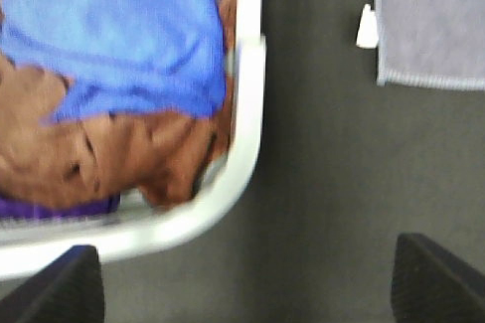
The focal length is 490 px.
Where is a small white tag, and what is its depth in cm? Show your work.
Pixel: (367, 33)
Edge pixels: (367, 4), (367, 48)
Apparent span = 48 − 4 = 44 px
True span ≈ 3.5 cm
Depth = focal length × true span / apparent span = 490 × 3.5 / 44 = 39.0 cm
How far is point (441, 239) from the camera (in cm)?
37.1
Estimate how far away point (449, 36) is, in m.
0.391
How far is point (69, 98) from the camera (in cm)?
31.1
